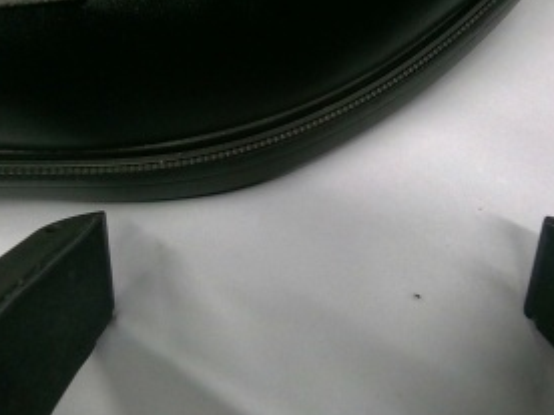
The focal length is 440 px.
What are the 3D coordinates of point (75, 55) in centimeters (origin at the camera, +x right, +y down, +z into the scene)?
(-3.8, -2.9, 8.1)

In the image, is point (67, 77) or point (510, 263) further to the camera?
point (510, 263)

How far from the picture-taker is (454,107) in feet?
0.430

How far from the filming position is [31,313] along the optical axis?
0.201 ft

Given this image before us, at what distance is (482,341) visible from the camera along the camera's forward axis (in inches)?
4.08

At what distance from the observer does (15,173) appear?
0.313ft

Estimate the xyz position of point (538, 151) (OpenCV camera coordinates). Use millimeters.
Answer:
(75, -16, 125)

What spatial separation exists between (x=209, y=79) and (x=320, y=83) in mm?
27

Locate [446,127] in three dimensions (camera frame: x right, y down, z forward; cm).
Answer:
(5.0, -2.4, 12.8)

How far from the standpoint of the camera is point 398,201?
0.389 ft

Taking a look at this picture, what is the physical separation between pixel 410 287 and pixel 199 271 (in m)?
0.053

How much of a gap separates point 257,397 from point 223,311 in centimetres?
2.1

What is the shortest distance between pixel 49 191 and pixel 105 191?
13 mm

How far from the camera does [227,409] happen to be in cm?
9.9

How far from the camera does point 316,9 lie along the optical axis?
91 mm

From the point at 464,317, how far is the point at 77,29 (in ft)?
0.344

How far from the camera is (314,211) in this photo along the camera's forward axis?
0.385ft

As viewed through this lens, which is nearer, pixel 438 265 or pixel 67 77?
pixel 67 77

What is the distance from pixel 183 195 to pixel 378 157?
0.055 m

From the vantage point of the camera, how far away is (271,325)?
105 millimetres

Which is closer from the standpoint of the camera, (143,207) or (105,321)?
(105,321)
